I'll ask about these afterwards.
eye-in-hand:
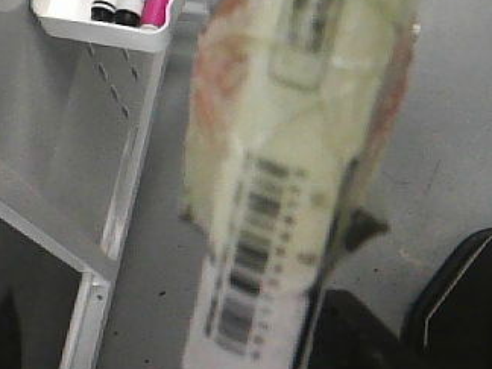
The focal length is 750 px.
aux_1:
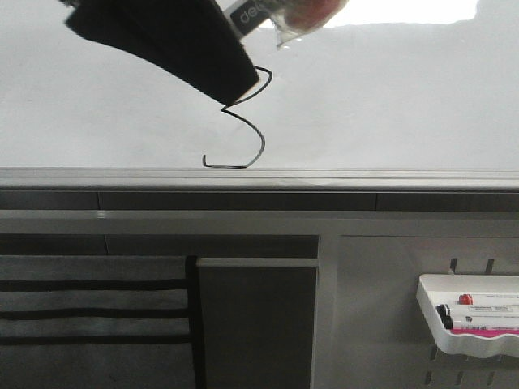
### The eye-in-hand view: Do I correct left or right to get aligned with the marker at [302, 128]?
right

